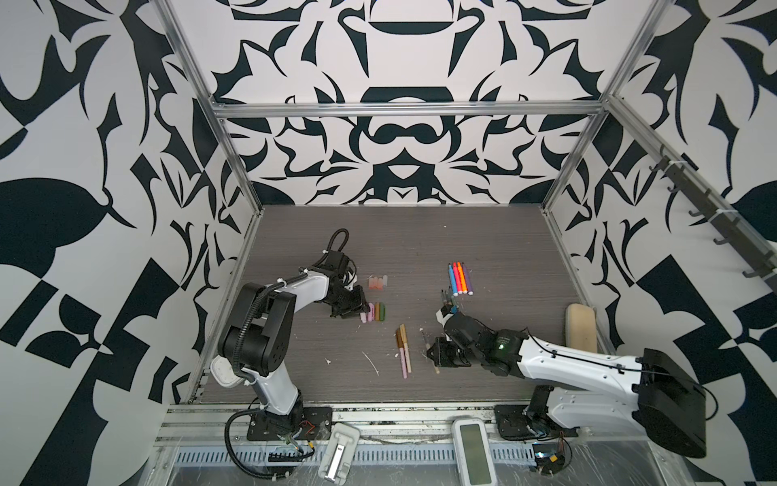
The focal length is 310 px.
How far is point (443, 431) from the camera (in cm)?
74.3
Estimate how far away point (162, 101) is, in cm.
76.1
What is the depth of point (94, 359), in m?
0.579
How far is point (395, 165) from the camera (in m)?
1.133
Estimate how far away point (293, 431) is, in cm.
67.3
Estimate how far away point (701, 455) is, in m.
0.417
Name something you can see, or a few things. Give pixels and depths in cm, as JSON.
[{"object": "white handheld display device", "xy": [474, 457], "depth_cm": 67.0}, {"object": "black coat hook rail", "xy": [730, 229], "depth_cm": 55.7}, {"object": "small green led circuit board", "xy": [548, 456], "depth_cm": 71.9}, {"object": "white grey remote device", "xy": [338, 457], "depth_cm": 68.9}]
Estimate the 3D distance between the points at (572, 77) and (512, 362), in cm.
83.5
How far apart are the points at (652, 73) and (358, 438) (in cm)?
116.3
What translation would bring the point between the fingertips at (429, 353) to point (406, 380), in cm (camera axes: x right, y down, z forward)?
-6.0, 7.5, 0.7
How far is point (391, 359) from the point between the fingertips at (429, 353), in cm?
11.3
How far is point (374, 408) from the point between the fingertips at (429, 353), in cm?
19.4
